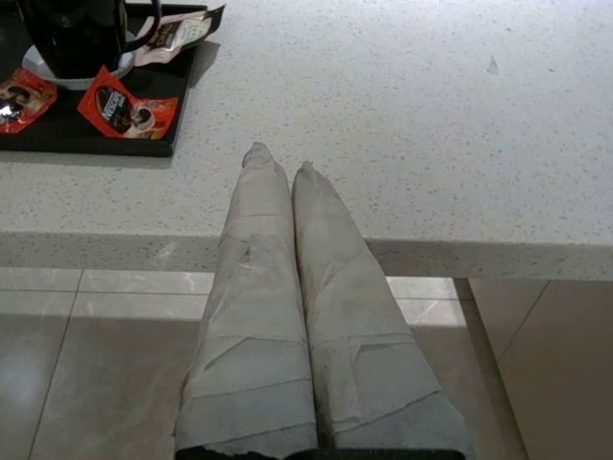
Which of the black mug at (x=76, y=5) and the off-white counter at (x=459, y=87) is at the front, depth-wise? The black mug
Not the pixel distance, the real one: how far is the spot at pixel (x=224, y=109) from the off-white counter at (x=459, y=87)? Approx. 219 millimeters
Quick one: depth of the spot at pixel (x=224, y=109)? Approx. 452 millimeters
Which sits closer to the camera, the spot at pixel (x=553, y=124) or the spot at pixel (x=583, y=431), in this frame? The spot at pixel (x=553, y=124)
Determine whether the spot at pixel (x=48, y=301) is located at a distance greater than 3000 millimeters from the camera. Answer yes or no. No
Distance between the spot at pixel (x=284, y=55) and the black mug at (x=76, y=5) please Approx. 200 millimeters
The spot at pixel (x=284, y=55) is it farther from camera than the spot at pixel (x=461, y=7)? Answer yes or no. No
